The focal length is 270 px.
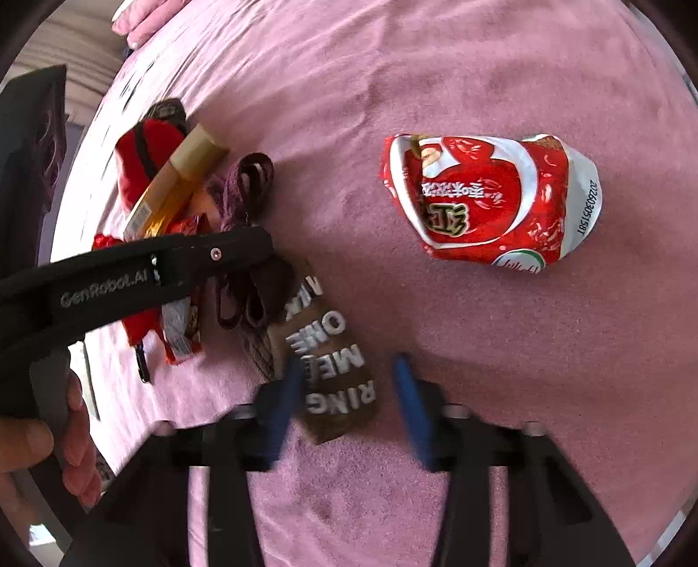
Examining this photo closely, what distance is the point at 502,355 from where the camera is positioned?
10.1 centimetres

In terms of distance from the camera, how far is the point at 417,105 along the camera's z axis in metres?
0.122

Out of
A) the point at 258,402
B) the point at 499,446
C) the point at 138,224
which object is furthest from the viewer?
the point at 138,224

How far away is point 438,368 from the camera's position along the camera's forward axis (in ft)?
0.362

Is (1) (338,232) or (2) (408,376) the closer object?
(2) (408,376)

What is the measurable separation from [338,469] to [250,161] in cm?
18.0

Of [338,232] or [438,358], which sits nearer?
[438,358]

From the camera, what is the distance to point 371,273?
12.5 centimetres

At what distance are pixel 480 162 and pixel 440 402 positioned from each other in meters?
0.089

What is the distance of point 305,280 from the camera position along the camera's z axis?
0.420 feet

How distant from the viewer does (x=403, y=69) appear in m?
0.125

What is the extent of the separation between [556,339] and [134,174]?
30.3cm

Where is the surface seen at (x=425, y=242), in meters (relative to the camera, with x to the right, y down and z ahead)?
(0.029, -0.016, 0.100)

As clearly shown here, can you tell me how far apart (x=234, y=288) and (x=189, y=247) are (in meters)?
0.048

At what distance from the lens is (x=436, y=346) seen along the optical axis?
0.367 ft

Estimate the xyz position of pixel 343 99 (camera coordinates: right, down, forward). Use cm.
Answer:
(-0.3, -11.3, 13.8)

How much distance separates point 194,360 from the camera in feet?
0.546

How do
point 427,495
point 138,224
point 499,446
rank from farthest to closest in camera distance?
1. point 138,224
2. point 427,495
3. point 499,446

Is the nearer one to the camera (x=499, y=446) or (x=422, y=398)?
(x=499, y=446)

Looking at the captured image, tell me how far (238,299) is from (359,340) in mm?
68

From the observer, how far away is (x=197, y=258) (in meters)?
0.094

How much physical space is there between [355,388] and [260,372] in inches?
2.34

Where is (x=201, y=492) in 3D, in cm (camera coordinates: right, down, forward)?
(-13.6, 19.0, 16.4)
